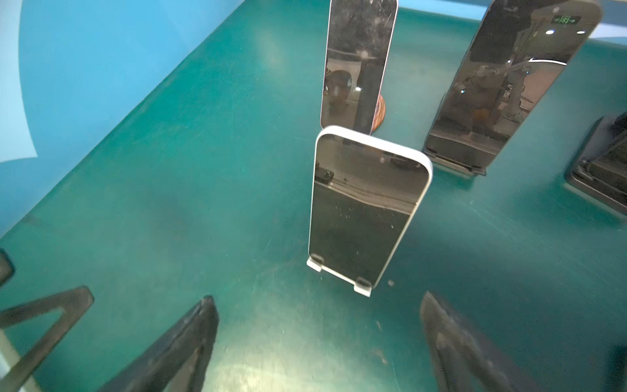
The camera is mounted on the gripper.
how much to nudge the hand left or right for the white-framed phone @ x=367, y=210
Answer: 4.2 centimeters right
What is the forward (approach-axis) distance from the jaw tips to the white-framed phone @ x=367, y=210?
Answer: 8.6 centimeters
